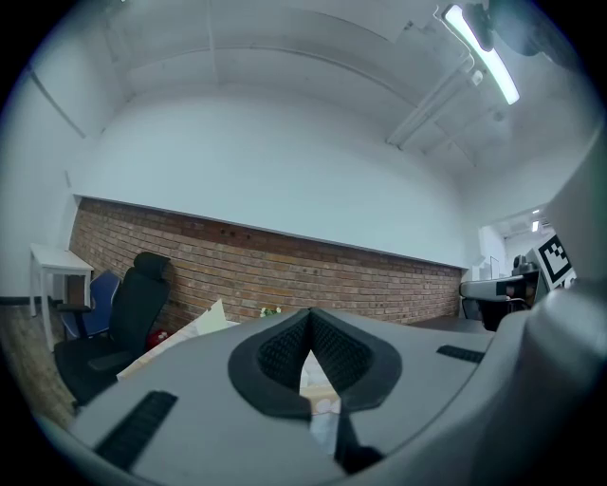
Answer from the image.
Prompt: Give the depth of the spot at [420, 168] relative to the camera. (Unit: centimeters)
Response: 147.4

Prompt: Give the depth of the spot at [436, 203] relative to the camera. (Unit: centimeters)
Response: 143.1

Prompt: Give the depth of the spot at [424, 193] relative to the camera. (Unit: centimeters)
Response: 138.7

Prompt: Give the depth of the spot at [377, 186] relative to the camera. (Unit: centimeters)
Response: 119.6

